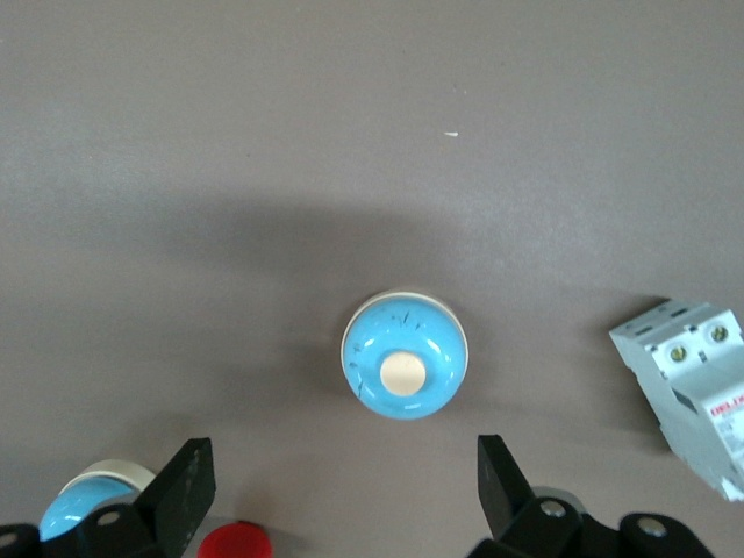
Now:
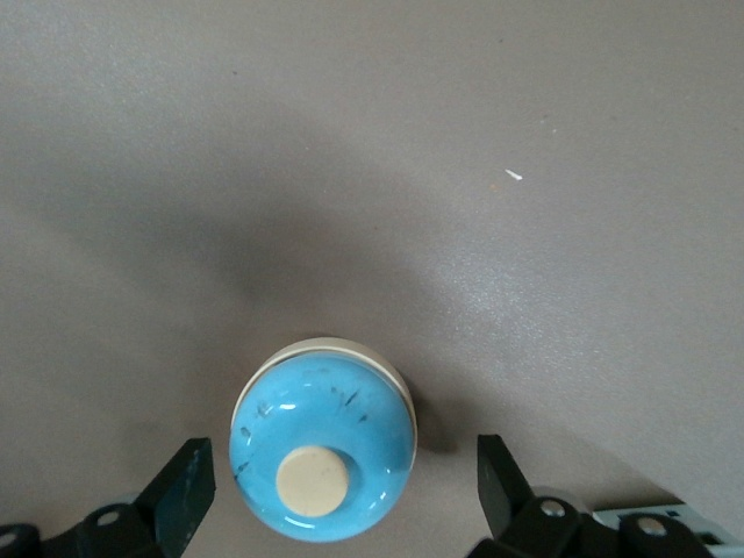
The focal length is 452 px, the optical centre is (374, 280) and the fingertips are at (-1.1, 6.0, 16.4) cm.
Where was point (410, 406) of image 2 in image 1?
[450, 311]
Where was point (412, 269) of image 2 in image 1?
[412, 225]
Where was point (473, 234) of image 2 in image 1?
[442, 184]
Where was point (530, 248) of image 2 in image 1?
[484, 176]
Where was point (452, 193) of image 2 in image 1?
[417, 164]
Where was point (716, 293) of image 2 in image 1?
[627, 147]
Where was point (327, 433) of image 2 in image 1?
[398, 343]
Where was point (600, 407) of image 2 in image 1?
[581, 260]
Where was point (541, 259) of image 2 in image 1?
[495, 180]
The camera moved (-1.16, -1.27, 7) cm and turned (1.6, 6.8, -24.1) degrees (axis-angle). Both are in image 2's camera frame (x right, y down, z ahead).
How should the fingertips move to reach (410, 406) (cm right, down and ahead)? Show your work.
Same point in image 1: (450, 311)
Lens distortion: small
With the camera's turn undone = (450, 311) rotated by (-1.6, -6.8, 24.1) degrees = (376, 340)
Disparity in y = 340 - 406 = -66 px
Pixels from centre = 340 - 280 = 60 px
Depth = (focal length × move down - pixels from centre × move ahead) / disparity = (452 × (-1.27) - 60 × 7) / (-66) = (-574.04 - 420) / (-66) = -994.04 / (-66) = 15.1 cm
Right of the camera = (x - centre x) × depth / focal length = (410 - 374) × 15.1 / 452 = 1.2 cm
Down from the camera = (y - centre y) × depth / focal length = (406 - 280) × 15.1 / 452 = 4.2 cm
From the fingertips = (right, down, depth) - fingertips = (1.2, 4.2, 15.1) - (-1.1, 6.0, 16.4) = (2.3, -1.8, -1.3) cm
If I closed now, would that point be between the fingertips? no
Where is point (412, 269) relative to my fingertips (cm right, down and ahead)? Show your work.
Same point in image 1: (412, 225)
Lens distortion: small
With the camera's turn undone = (412, 225) rotated by (-1.6, -6.8, 24.1) degrees = (376, 247)
Disparity in x = 376 - 412 = -36 px
Pixels from centre = 376 - 374 = 2 px
Depth = (focal length × move right - pixels from centre × move ahead) / disparity = (452 × (-1.16) - 2 × 7) / (-36) = (-524.32 - 14) / (-36) = -538.32 / (-36) = 15.0 cm
Right of the camera = (x - centre x) × depth / focal length = (412 - 374) × 15.0 / 452 = 1.3 cm
Down from the camera = (y - centre y) × depth / focal length = (269 - 280) × 15.0 / 452 = -0.4 cm
From the fingertips = (right, down, depth) - fingertips = (1.3, -0.4, 15.0) - (-1.1, 6.0, 16.4) = (2.4, -6.4, -1.4) cm
If I closed now, would that point be between the fingertips? no
